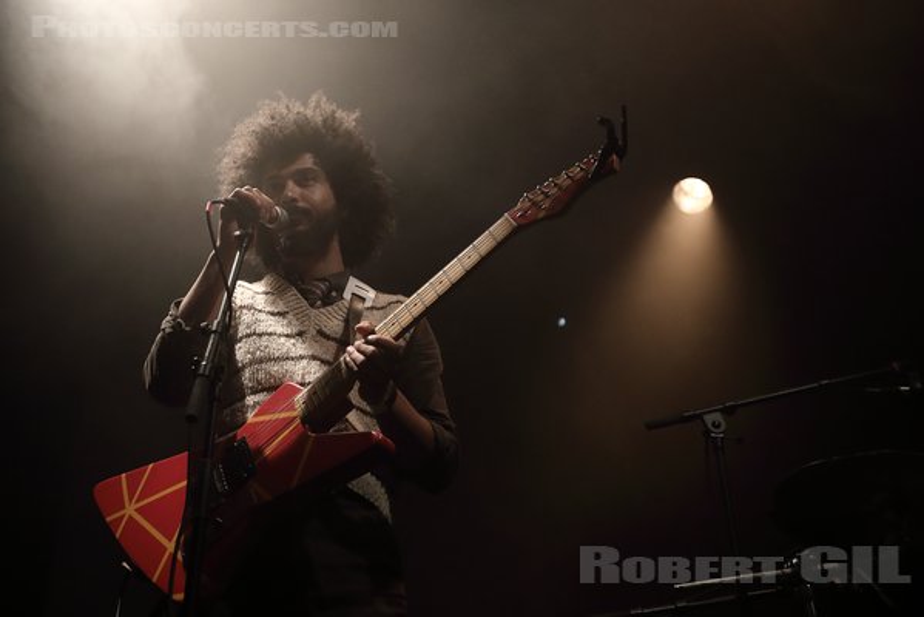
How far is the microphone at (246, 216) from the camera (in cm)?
207.2
